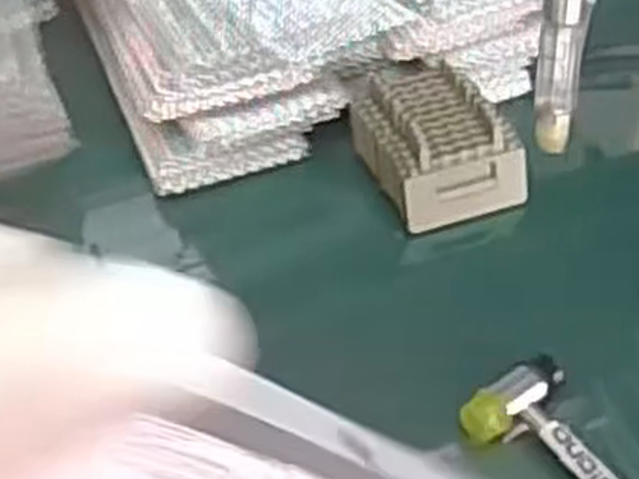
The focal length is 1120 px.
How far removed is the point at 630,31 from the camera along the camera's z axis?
139.7 cm

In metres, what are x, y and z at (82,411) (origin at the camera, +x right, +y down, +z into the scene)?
(-0.034, 0.025, 0.165)

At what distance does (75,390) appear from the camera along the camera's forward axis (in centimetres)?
16.2

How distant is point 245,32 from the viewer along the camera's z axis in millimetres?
697

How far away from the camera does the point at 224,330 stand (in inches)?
7.26

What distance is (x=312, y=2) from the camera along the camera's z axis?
720 millimetres

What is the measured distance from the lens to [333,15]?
0.706 m

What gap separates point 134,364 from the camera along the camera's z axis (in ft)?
0.555

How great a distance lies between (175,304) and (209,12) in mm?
567

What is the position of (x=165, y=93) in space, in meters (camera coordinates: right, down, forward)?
(-0.097, -0.092, 0.718)

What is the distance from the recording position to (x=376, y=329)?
123.2cm

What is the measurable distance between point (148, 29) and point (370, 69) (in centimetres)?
15.5

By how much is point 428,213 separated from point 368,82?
0.101 meters

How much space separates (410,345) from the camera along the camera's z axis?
1248 mm

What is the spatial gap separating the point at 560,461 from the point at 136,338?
47.4 centimetres

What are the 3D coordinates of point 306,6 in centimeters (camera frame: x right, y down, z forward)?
(-0.8, -14.8, 71.6)
